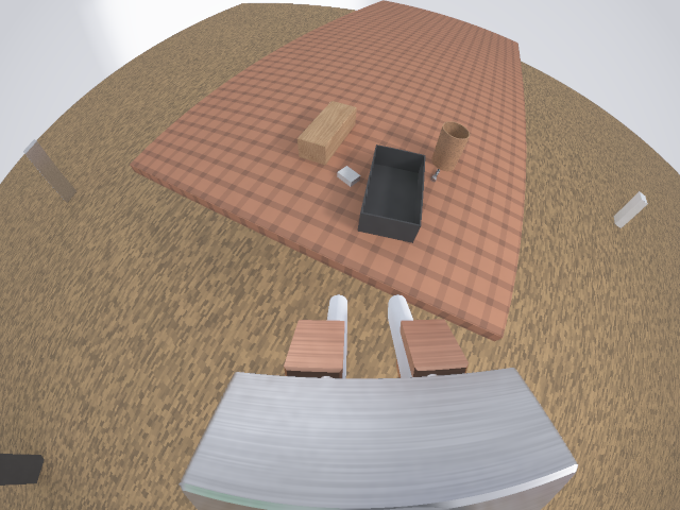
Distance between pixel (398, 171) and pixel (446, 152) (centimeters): 9.9 cm
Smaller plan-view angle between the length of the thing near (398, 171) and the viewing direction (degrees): 9°
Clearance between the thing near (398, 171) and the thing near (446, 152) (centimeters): 4.4 cm
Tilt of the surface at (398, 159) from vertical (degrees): 0°
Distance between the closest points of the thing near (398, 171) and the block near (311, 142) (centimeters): 7.7 cm
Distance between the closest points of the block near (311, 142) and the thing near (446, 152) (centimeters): 17.8 cm
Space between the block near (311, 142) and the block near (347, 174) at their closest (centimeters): 3.5 cm
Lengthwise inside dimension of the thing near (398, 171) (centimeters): 15.5 cm
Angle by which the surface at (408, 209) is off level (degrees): 1°
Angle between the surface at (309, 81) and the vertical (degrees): 90°
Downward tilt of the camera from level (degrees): 62°
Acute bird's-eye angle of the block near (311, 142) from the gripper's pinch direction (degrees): 67°
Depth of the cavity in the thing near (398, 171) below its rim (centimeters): 4.6 cm
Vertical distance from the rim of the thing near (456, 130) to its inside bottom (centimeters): 8.2 cm
